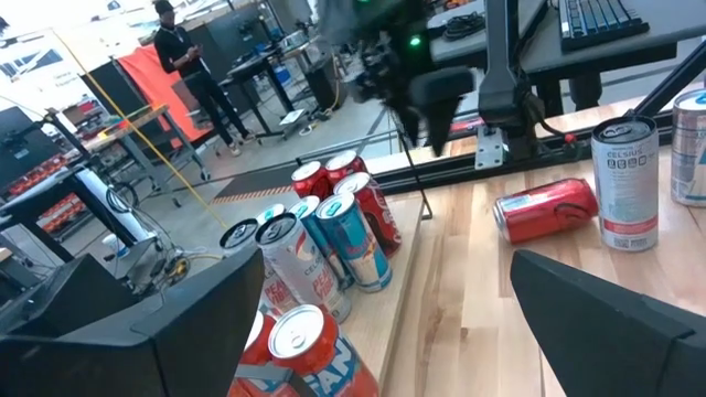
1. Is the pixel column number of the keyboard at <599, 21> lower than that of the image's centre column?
no
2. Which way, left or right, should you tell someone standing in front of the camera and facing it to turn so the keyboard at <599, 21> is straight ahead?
left
